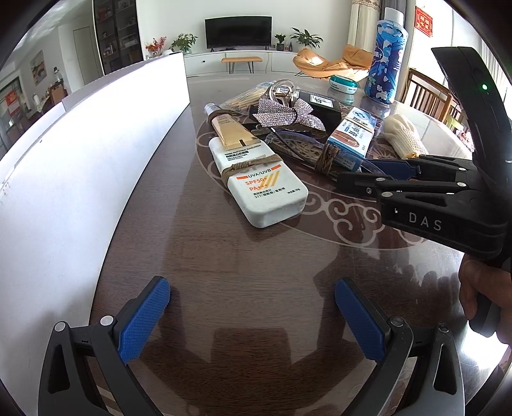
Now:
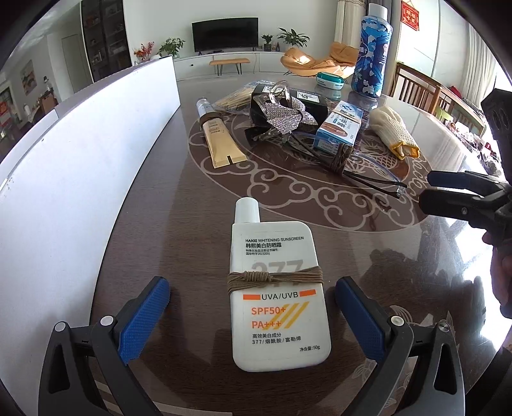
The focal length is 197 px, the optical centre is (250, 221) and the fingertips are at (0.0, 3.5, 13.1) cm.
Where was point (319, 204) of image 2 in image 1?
[329, 216]
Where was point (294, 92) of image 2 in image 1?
[307, 95]
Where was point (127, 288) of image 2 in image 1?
[127, 294]
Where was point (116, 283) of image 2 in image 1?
[116, 288]
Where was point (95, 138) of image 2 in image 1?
[99, 135]
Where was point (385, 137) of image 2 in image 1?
[398, 147]
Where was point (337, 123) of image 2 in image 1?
[349, 131]
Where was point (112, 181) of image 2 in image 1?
[114, 183]
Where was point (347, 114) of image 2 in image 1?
[359, 122]
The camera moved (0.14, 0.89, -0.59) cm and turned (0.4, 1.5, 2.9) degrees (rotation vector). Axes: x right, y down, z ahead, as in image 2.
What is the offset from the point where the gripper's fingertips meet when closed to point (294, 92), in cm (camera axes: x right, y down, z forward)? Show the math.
Match in image 1: (307, 95)
Lens distortion: too large to triangulate
Estimated depth ≈ 22.7 cm
Right of the camera ≈ 6.1 cm
Down from the camera ≈ -18.1 cm
From the fingertips = (right, down, depth) − fingertips = (6.1, -18.1, 22.7) − (0.0, 3.5, 13.1) = (6.1, -21.6, 9.6) cm
Between the fingers? no
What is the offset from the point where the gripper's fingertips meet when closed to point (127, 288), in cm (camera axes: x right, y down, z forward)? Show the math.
Match in image 1: (127, 294)
Lens distortion: too large to triangulate
Estimated depth ≈ 11.2 cm
Right of the camera ≈ -8.6 cm
Down from the camera ≈ 4.6 cm
From the fingertips = (right, down, depth) − fingertips = (-8.6, 4.6, 11.2) − (0.0, 3.5, 13.1) = (-8.6, 1.1, -1.9) cm
Between the fingers? no
